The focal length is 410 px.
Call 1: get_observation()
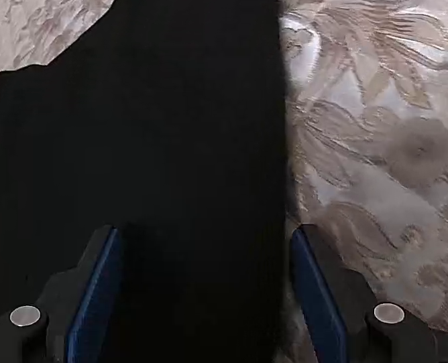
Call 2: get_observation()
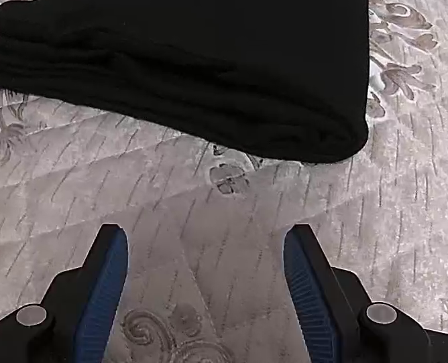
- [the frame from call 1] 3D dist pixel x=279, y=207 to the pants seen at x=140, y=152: 6.7 cm
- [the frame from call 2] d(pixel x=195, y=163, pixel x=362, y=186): 7.2 cm
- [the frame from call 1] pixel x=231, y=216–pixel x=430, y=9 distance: 10.5 cm
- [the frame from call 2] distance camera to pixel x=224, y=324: 13.6 cm
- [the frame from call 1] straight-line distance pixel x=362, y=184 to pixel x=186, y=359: 7.7 cm
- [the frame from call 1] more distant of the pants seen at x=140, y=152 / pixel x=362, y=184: the pants seen at x=140, y=152
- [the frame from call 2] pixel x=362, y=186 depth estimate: 16.7 cm
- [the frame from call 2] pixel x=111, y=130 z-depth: 19.0 cm
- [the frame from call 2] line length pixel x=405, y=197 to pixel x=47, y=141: 16.5 cm
